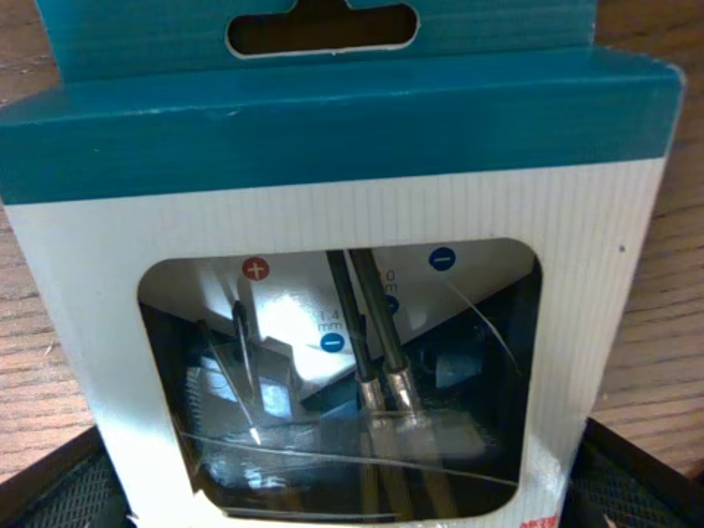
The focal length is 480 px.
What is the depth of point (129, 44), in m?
0.060
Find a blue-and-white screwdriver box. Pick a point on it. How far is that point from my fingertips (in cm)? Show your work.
Where the fingertips would meet: pixel (337, 436), depth: about 9.5 cm
Blue-and-white screwdriver box: pixel (458, 148), depth: about 5.2 cm
Ahead = object depth - fingertip depth = 5.2 - 9.5 = -4.3 cm
Right of the fingertips: about 1.3 cm
Down from the fingertips: about -4.7 cm
Distance = sqrt(ahead^2 + right^2 + down^2) = sqrt((-4.3)^2 + 1.3^2 + (-4.7)^2) = 6.5 cm
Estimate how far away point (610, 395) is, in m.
0.097
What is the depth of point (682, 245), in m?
0.082
